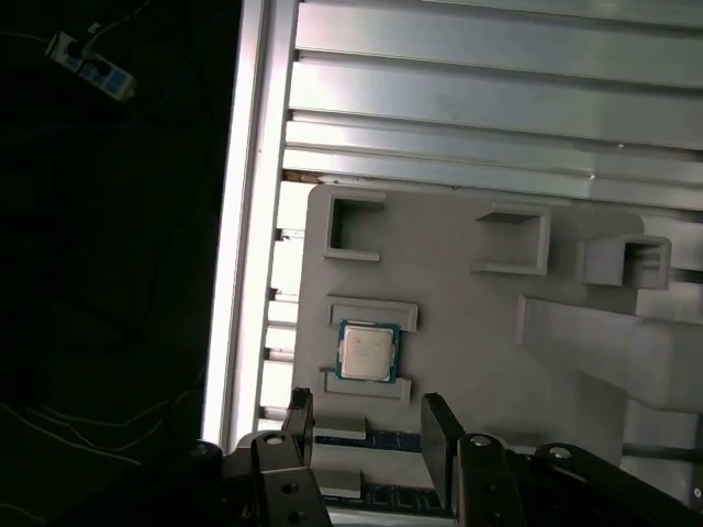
- How far off is point column 650, row 204 from whoever took this picture?
- 285 mm, roughly.
- What is the depth value of point column 107, row 221?
- Around 1143 mm.
- Find out if point column 424, row 242 is farther than 700 mm from the camera
True or false?
- False.
- What distance separates point column 45, row 125 from the camera?
- I'd estimate 1139 mm.
- Give me the depth of point column 366, row 64.
- 289 mm or so.
- Answer this for the image: point column 265, row 262 closer to the camera than point column 154, row 107? True or false?
- True.
- What distance separates point column 45, row 125 from point column 107, row 221?
- Somewhere around 302 mm.
- distance point column 154, row 107 and point column 366, row 64
- Around 1042 mm.
